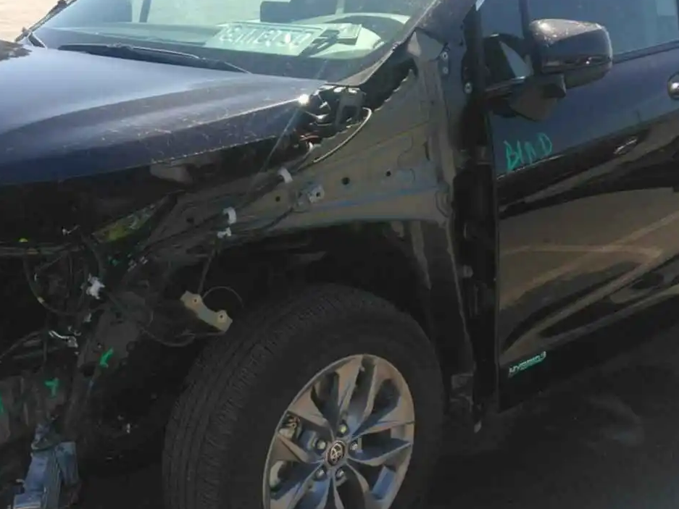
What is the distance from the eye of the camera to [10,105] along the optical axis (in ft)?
7.97

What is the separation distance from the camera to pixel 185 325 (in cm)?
247

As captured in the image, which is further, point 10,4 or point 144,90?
point 10,4

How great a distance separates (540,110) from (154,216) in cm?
118

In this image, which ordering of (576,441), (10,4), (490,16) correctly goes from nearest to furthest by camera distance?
(490,16) → (576,441) → (10,4)

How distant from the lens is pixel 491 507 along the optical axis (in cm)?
342

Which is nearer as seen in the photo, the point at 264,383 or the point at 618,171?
the point at 264,383

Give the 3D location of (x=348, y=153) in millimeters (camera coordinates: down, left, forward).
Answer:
(-252, -22, 2647)

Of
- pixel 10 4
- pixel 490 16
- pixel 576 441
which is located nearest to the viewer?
pixel 490 16

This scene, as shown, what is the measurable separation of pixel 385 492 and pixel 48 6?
29.8 meters

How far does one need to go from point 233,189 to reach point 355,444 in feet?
2.63

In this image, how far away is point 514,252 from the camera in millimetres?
3063

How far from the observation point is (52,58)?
304 cm

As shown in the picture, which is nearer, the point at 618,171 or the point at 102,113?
the point at 102,113

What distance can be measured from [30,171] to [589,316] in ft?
6.57

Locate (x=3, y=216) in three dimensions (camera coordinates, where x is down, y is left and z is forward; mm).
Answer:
(-88, 773, 2387)

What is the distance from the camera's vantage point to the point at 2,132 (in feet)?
7.47

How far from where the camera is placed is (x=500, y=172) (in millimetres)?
2961

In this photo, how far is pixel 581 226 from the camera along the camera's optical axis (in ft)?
10.8

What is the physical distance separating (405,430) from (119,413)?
81 cm

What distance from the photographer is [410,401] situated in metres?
2.92

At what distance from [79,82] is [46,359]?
0.73 meters

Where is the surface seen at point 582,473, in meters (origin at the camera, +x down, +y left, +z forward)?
(0.74, -0.82, 3.65)
